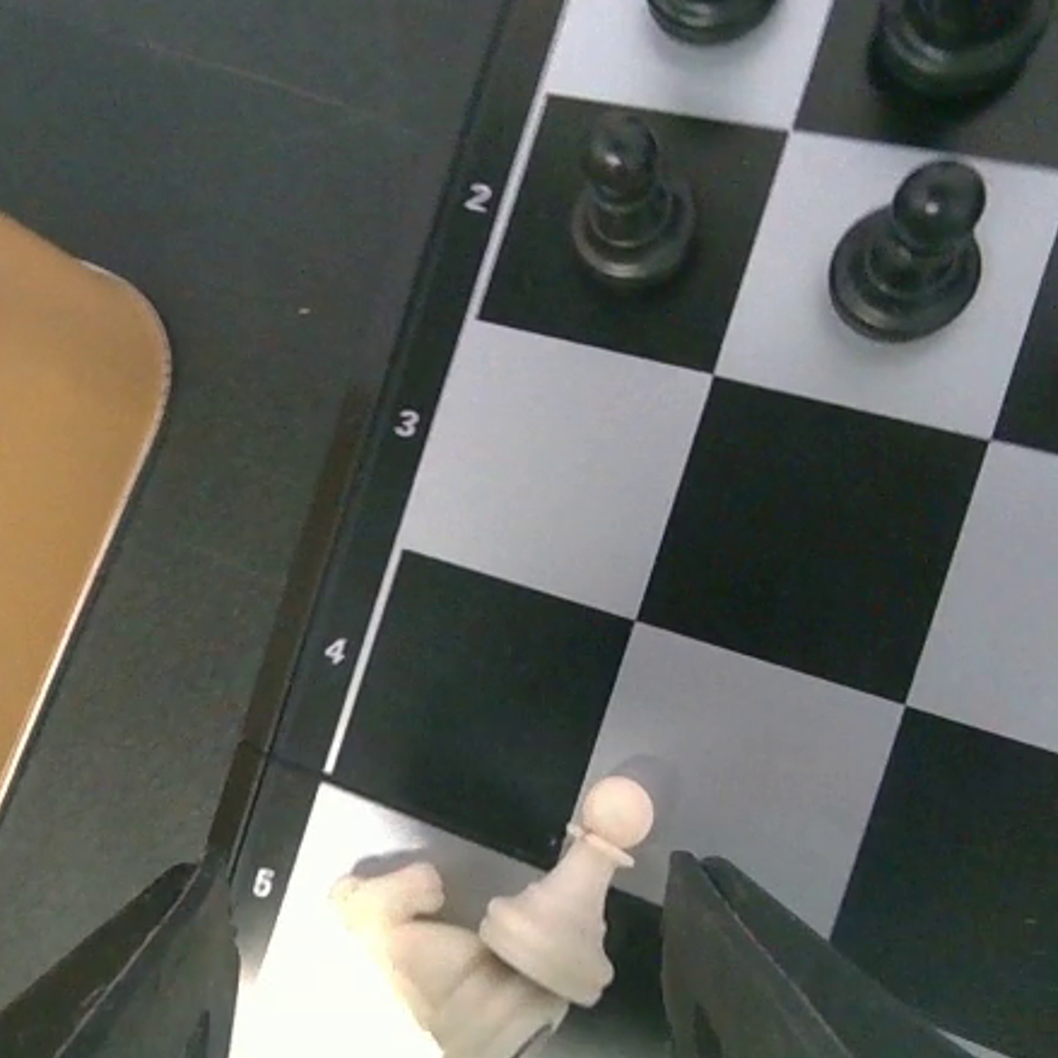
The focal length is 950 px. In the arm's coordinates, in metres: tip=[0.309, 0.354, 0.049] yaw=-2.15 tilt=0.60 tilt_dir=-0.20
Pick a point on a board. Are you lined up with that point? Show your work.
Board: pixel (868, 591)
Going straight down, the gripper lands at: (494, 865)
Gap right in the image ≈ 0.044 m
Gap up in the image ≈ 0.033 m
Image right, in the arm's axes = (cos(yaw), sin(yaw)) = (cos(-2.15), sin(-2.15)) = (-0.547, -0.837)
Image up, in the arm's axes = (-sin(yaw), cos(yaw)) = (0.837, -0.547)
Move = gap right * image right + gap up * image up = 0.044 * (-0.547, -0.837) + 0.033 * (0.837, -0.547) = (0.004, -0.055) m
Goal = tip + move = (0.309, 0.354) + (0.004, -0.055) = (0.313, 0.299) m
Distance to move = sqrt(0.004^2 + (-0.055)^2) = 0.055 m
Lined up (within 0.02 m)? 0.055 >= 0.02, so no
